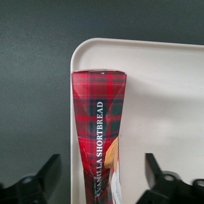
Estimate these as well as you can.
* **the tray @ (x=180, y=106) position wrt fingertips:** Right: 11 centimeters, up: 4 centimeters and forward: 8 centimeters.
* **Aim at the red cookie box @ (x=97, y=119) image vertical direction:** Up.
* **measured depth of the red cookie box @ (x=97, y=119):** 12 centimeters.
